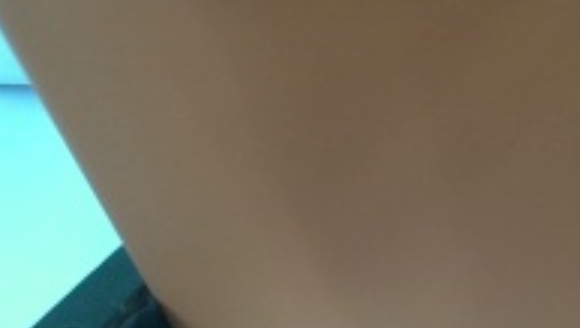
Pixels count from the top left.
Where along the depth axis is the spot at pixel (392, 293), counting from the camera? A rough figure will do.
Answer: Its depth is about 0.06 m.
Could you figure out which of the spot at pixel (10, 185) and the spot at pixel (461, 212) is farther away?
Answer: The spot at pixel (10, 185), I'd say.
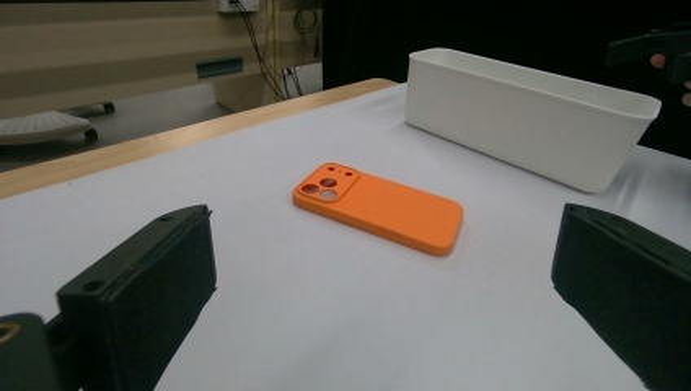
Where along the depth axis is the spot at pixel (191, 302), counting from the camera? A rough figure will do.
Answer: Its depth is about 0.08 m.
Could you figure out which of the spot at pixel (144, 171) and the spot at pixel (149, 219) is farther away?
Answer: The spot at pixel (144, 171), I'd say.
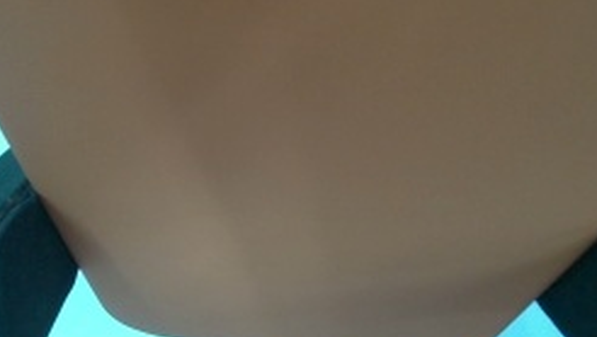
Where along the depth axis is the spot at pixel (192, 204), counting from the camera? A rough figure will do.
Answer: Its depth is about 0.07 m.
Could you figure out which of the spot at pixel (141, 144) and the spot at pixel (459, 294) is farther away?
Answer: The spot at pixel (459, 294), I'd say.
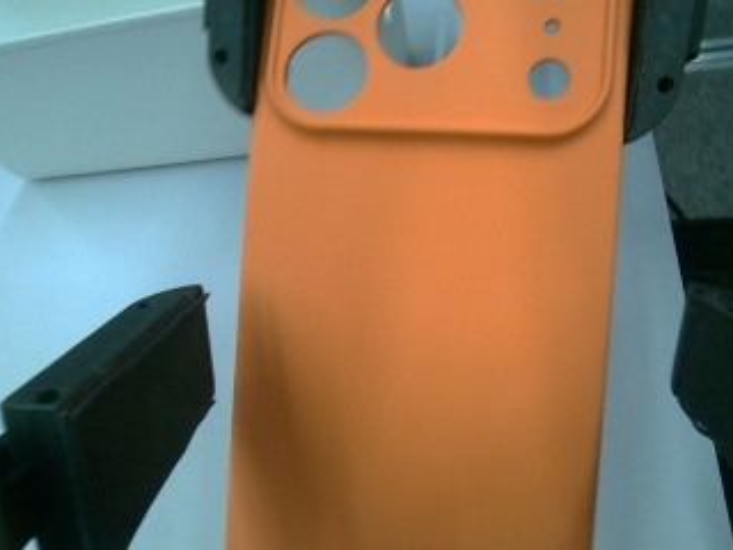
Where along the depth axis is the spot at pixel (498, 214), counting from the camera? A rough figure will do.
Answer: Its depth is about 0.09 m.
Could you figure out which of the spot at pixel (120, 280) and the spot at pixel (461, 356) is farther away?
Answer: The spot at pixel (120, 280), I'd say.
